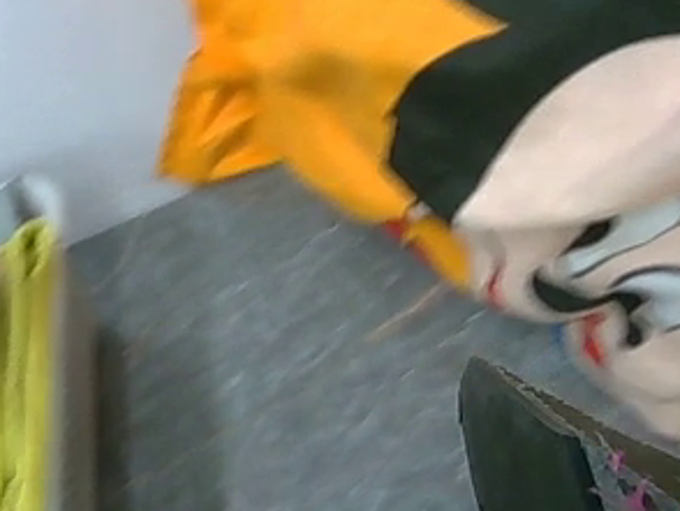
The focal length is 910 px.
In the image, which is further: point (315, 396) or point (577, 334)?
point (315, 396)

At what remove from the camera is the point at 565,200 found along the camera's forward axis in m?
0.327

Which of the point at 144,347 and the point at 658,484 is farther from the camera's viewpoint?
the point at 144,347

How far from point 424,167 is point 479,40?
6.7 centimetres

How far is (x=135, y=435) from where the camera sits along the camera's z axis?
0.531 m

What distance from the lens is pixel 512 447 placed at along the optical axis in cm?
12.8

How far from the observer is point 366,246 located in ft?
1.821

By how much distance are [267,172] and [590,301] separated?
0.287m

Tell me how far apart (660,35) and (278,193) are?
13.49 inches

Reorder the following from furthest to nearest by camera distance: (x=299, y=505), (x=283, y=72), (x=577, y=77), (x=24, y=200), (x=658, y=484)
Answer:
(x=24, y=200)
(x=299, y=505)
(x=283, y=72)
(x=577, y=77)
(x=658, y=484)

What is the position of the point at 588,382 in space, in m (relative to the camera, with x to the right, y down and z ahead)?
(0.120, 0.062, 0.461)

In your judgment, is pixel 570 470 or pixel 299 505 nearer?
pixel 570 470

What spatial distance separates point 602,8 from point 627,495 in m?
0.242

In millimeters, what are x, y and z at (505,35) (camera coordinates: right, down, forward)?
(58, -78, 332)

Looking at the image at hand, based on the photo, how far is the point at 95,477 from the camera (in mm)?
521

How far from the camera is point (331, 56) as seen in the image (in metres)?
0.383

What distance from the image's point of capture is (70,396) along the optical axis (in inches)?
18.84

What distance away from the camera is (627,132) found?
0.302 m

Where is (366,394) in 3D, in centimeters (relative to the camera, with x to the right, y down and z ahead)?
(1.3, 7.6, 49.8)

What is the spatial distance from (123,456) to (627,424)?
0.277m

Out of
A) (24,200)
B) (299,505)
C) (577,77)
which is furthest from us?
(24,200)

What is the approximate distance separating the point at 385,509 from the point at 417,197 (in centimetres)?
16.2

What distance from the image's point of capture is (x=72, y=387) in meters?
0.490
